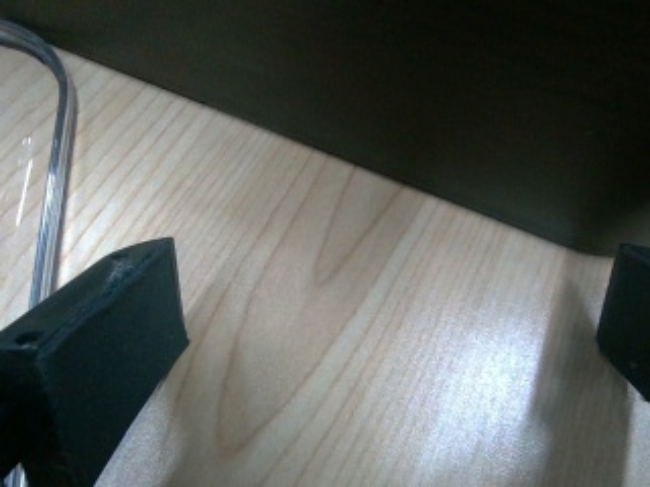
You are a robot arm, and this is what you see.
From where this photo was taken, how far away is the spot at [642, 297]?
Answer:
72 mm.
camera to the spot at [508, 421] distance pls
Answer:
87 mm.
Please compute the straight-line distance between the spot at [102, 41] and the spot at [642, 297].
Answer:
139 mm.
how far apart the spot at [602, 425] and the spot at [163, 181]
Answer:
114 mm.
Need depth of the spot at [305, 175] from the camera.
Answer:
113 mm.
